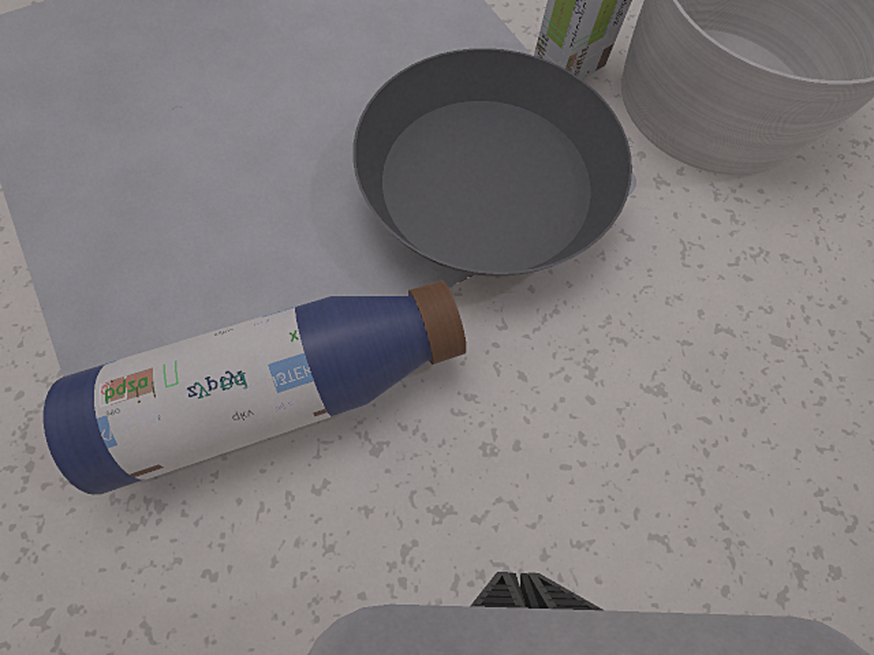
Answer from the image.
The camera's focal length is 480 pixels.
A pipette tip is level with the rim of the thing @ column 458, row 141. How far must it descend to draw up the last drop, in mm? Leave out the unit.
21

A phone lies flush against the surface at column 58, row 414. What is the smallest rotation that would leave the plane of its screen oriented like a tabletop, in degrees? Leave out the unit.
4

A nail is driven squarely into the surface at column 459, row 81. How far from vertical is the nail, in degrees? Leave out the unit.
63

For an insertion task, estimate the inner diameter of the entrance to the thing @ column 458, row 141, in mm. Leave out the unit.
118

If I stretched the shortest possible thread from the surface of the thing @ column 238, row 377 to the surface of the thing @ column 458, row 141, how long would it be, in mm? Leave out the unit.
7

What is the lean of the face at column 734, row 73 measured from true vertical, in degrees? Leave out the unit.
0

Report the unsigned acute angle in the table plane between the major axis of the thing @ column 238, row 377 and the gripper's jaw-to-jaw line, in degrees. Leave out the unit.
21

